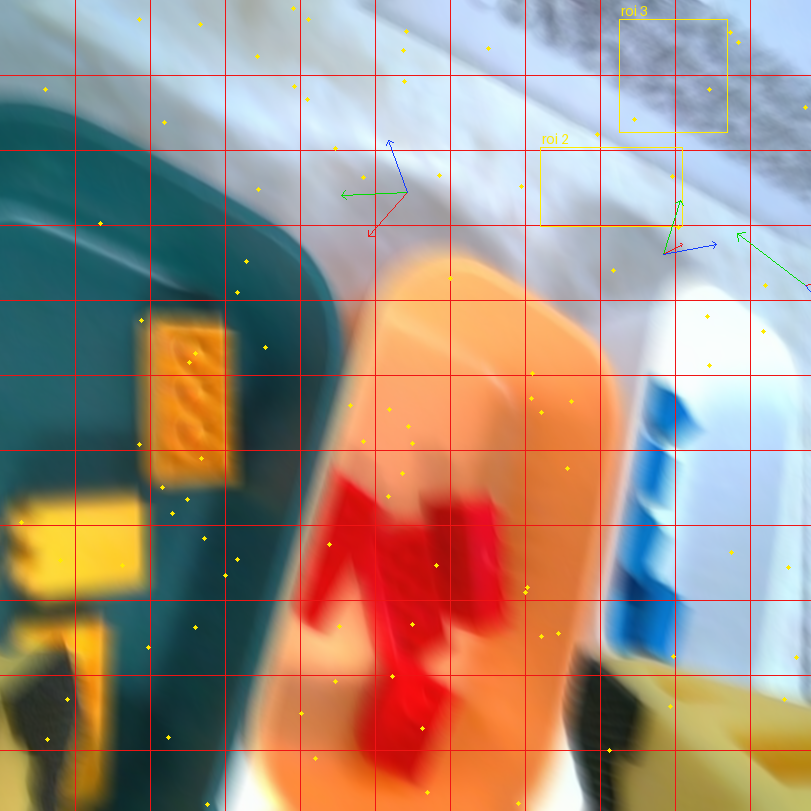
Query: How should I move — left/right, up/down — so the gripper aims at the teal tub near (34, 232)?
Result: 11.3 centimetres left, 2.3 centimetres up
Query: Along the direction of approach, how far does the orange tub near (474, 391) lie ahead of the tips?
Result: 28.3 centimetres
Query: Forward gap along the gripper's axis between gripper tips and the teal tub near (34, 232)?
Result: 20.3 centimetres
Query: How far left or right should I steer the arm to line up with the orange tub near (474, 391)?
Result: 8.1 centimetres right
